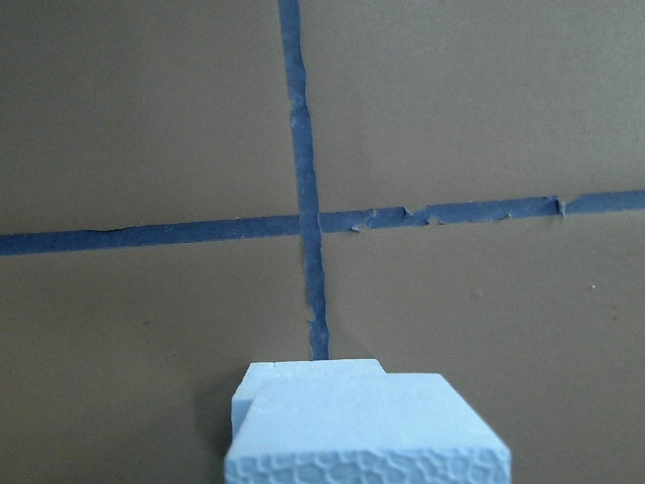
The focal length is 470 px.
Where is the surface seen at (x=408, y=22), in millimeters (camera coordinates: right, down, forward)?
(43, -111, 235)

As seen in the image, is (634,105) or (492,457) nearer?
(492,457)

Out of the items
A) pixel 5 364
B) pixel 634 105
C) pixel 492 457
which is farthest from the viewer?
pixel 634 105

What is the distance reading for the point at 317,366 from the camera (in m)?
0.22

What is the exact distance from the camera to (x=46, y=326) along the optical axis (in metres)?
0.22

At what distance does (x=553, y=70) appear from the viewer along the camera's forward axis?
0.24m

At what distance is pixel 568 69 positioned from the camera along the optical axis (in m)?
0.24

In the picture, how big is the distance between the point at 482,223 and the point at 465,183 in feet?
0.07

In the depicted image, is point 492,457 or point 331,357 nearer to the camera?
point 492,457

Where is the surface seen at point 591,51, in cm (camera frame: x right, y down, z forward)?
(13.8, -9.9, 24.0)

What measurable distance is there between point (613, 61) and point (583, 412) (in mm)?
180

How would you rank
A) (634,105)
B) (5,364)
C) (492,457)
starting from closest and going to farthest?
1. (492,457)
2. (5,364)
3. (634,105)

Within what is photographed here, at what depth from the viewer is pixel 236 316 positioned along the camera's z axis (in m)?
0.23

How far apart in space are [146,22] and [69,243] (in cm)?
11.3

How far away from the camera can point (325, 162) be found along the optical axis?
0.753 ft

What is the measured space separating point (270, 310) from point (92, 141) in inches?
4.61

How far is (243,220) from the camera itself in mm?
226

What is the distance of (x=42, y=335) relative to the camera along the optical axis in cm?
21.9

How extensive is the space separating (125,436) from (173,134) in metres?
0.14

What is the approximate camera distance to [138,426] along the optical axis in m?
0.22

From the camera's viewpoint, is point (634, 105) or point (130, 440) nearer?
point (130, 440)

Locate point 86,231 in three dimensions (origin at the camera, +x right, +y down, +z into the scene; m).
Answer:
(-0.112, -0.006, 0.222)

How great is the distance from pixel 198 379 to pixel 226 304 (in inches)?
1.50
